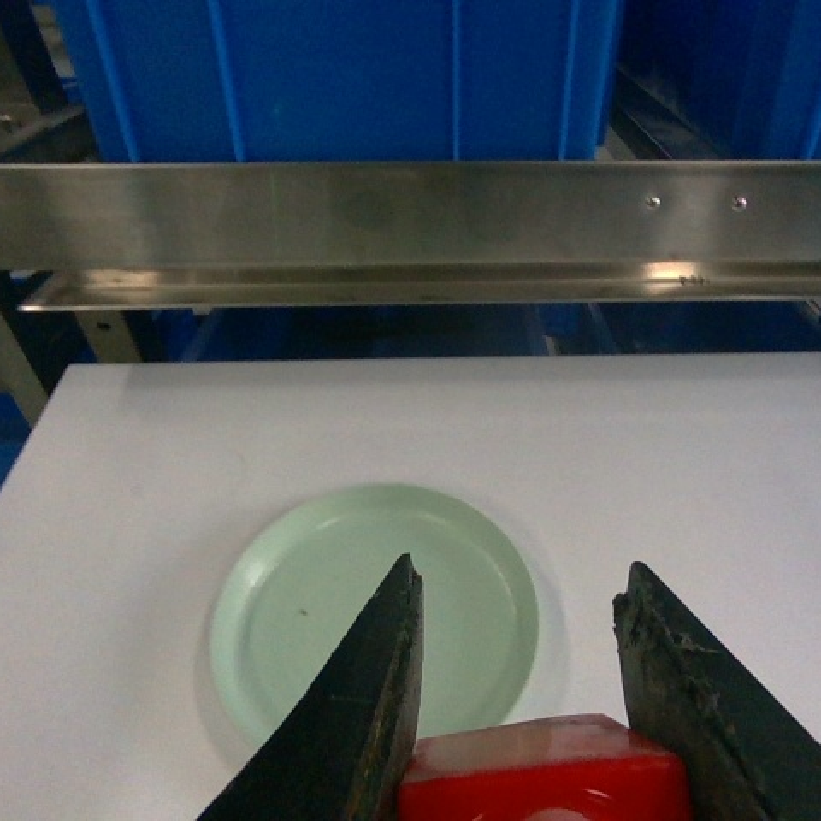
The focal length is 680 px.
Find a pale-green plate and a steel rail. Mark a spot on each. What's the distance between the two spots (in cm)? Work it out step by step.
Pale-green plate: pixel (308, 616), depth ≈ 39.7 cm
Steel rail: pixel (479, 223), depth ≈ 42.5 cm
Difference in the image plane ≈ 25.8 cm
Depth difference = 42.5 - 39.7 = 2.8 cm
Straight-line distance = sqrt(difference in the image plane^2 + depth difference^2) = sqrt(25.8^2 + 2.8^2) = 26.0 cm
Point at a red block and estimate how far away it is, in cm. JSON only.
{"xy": [548, 780], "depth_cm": 7.2}
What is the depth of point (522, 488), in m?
0.477
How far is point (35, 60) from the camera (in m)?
0.503
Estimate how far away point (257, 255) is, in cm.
43.7
